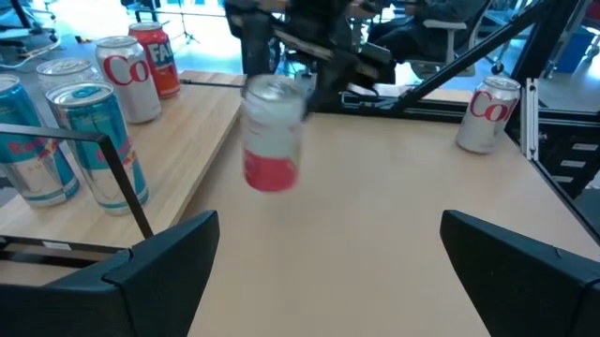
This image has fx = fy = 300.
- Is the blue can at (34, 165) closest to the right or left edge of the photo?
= left
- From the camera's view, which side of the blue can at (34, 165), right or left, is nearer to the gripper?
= right
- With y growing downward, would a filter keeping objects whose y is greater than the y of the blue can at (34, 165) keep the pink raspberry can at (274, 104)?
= no
